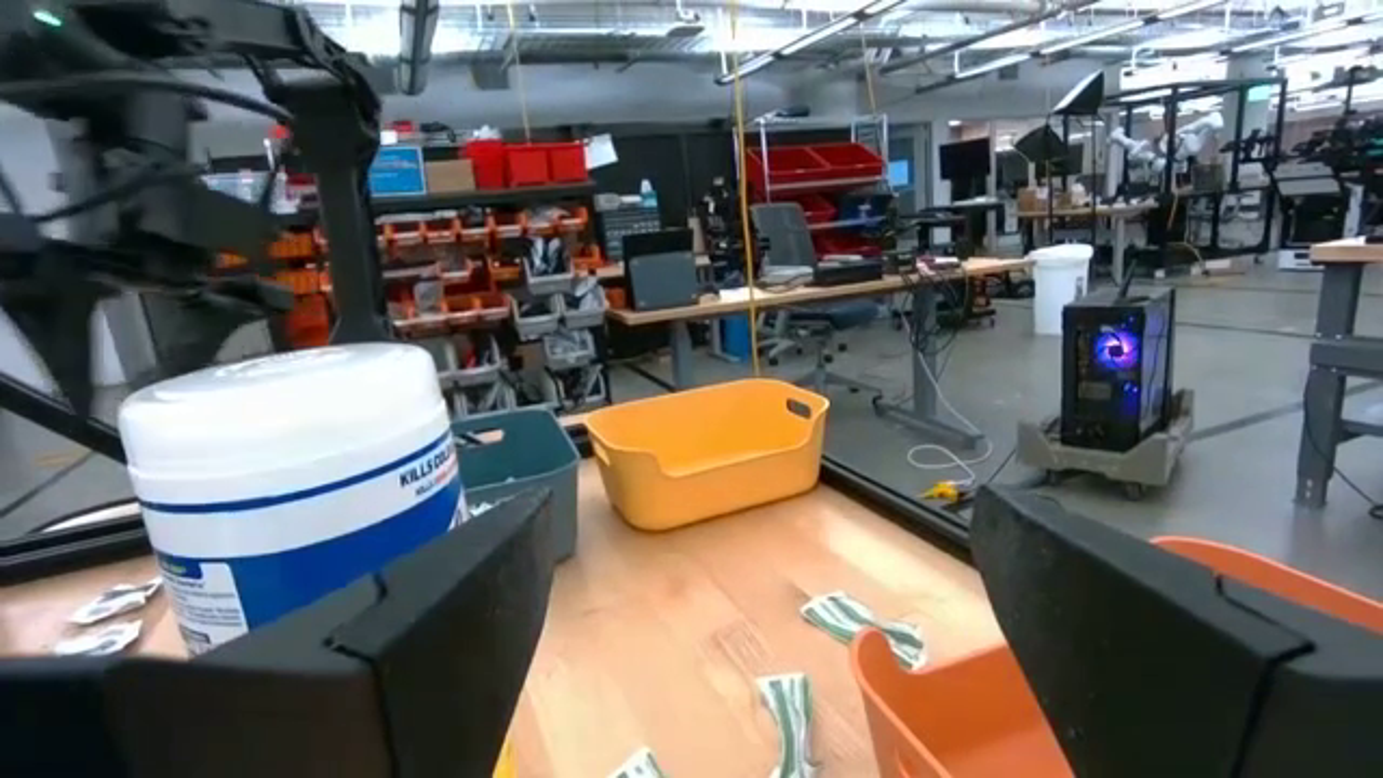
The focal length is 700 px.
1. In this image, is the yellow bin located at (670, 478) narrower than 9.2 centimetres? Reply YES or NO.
NO.
